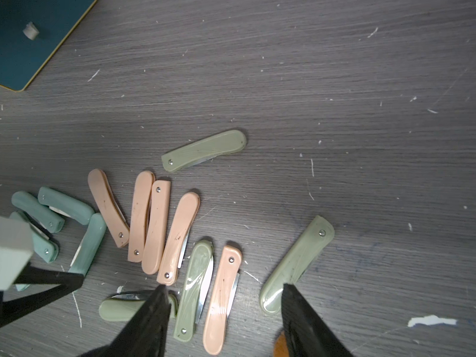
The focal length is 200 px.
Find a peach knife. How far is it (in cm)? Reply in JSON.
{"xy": [222, 297], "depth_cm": 20.3}
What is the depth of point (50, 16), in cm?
28.6
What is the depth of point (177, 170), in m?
0.237
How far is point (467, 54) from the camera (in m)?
0.173
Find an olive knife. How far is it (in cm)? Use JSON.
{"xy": [196, 287], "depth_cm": 21.4}
